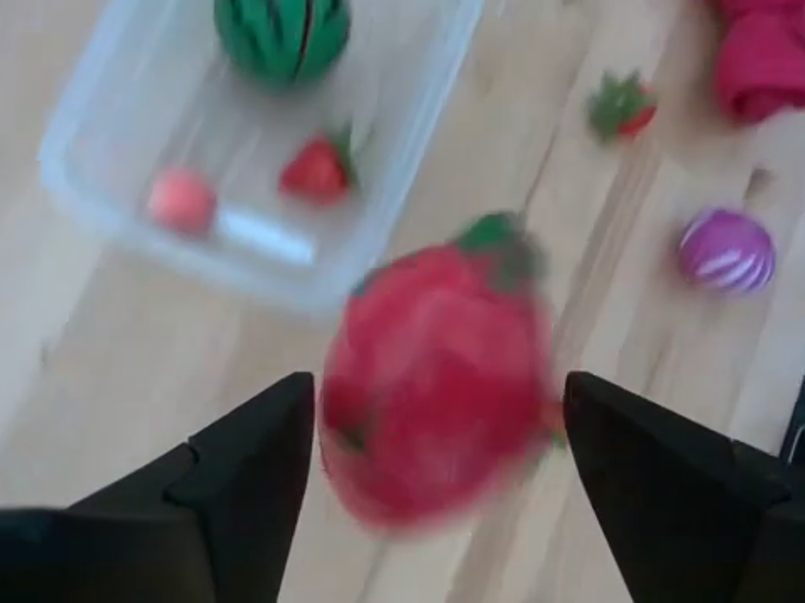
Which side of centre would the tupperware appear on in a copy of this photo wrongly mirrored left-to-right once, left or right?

right

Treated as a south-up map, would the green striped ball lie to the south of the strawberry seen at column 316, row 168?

yes

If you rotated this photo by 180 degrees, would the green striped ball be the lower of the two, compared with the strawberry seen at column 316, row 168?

yes

